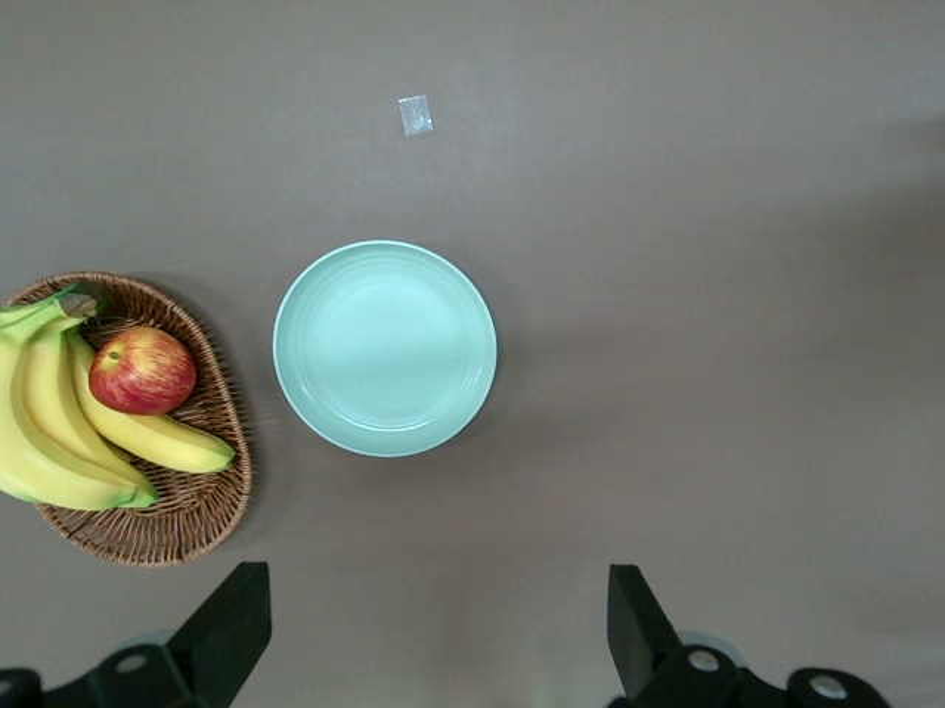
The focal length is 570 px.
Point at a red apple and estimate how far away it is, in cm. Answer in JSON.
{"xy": [142, 375], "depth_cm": 45.7}
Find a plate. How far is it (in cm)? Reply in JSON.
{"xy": [386, 350], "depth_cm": 53.1}
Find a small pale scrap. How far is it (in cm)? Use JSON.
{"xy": [415, 109], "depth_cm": 49.0}
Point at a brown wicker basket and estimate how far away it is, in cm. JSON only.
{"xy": [198, 509], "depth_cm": 55.0}
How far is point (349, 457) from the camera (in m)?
0.558
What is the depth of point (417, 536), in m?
0.579
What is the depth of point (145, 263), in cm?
50.9
